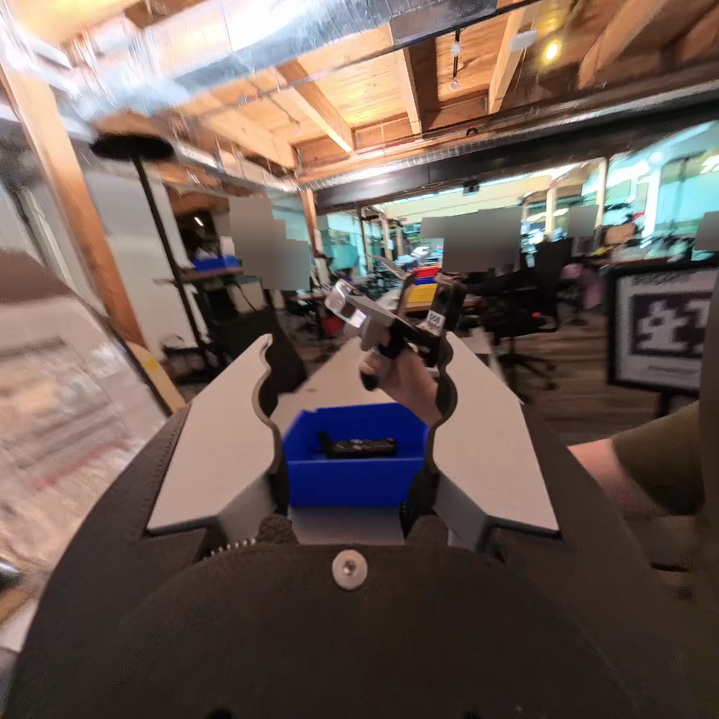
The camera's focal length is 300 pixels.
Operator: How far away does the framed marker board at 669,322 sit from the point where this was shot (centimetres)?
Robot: approximately 67.5 centimetres
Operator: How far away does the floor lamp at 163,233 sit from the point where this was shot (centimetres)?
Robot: approximately 183.7 centimetres
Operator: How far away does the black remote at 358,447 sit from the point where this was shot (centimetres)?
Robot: approximately 66.8 centimetres
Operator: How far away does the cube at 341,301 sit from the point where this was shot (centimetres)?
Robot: approximately 36.2 centimetres
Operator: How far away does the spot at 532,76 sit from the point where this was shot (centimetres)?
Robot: approximately 460.6 centimetres
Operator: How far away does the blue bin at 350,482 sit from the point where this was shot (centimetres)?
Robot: approximately 51.5 centimetres
